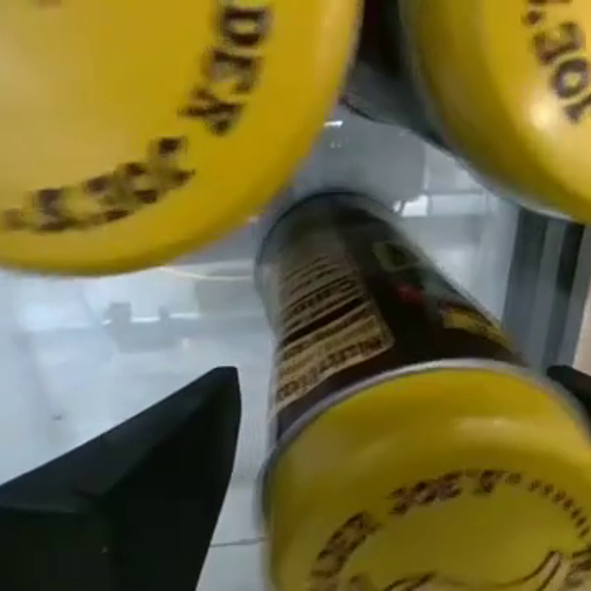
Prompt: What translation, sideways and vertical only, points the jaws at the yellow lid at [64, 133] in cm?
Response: Left 3.2cm; up 5.3cm

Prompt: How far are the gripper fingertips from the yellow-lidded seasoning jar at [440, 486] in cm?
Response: Roughly 4.7cm

